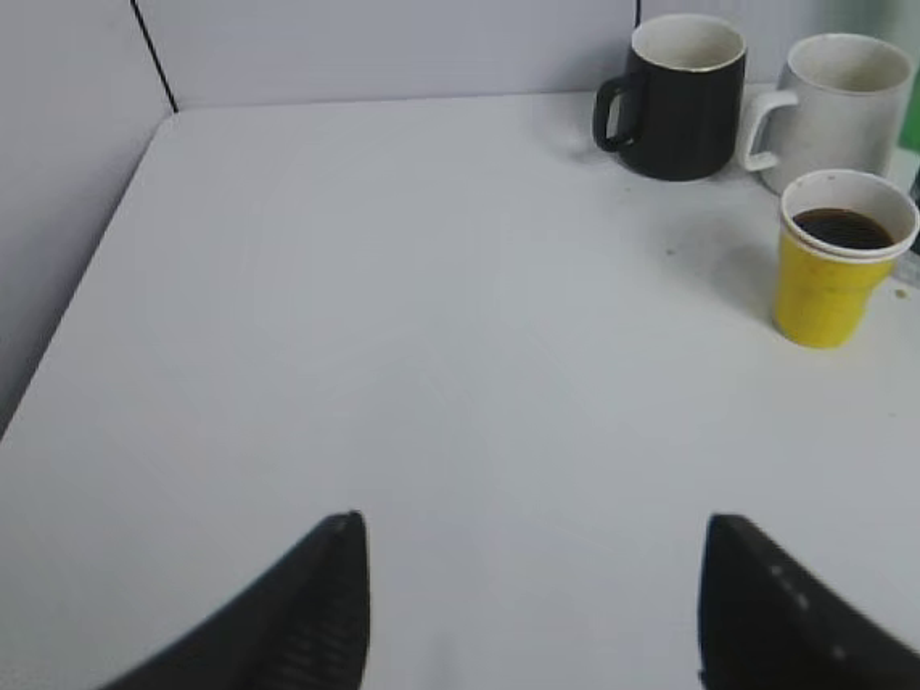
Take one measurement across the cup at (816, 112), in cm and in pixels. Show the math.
True size ≈ 9.7 cm
Opposite edges: (755, 98), (897, 132)
Size in the image = √((897 − 755)² + (132 − 98)²) = 146 px
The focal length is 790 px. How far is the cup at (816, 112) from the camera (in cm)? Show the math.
Depth = focal length × true size / size in the image = 790 × 9.7 / 146 = 52.5 cm
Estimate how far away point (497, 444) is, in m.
0.428
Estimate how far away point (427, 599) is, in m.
0.369
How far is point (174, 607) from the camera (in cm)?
37.0
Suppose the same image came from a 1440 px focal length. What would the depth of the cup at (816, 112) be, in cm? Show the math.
Depth = focal length × true size / size in the image = 1440 × 9.7 / 146 = 95.7 cm
